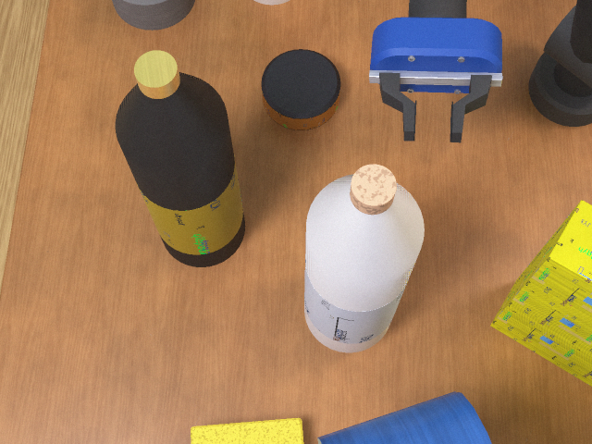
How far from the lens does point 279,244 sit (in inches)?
34.30

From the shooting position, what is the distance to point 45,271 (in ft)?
2.827

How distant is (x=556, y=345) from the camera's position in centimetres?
78.1

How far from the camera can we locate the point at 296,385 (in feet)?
2.688

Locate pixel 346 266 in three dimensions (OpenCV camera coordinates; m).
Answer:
(0.036, 0.032, 0.606)

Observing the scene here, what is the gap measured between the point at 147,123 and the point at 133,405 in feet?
1.046

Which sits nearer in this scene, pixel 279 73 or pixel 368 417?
pixel 368 417

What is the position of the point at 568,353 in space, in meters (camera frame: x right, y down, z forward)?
(0.252, 0.122, 0.781)

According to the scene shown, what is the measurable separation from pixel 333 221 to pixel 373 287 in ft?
0.207

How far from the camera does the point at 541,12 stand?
97.2cm

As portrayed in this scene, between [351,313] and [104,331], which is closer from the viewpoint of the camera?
[351,313]

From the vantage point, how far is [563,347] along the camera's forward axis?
77.5 cm

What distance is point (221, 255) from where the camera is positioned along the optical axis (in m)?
0.847

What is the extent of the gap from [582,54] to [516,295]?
249 millimetres

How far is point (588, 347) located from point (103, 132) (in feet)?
1.770

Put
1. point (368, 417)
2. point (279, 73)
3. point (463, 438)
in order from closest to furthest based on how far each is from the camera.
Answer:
point (463, 438), point (368, 417), point (279, 73)

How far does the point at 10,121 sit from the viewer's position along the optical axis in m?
1.613
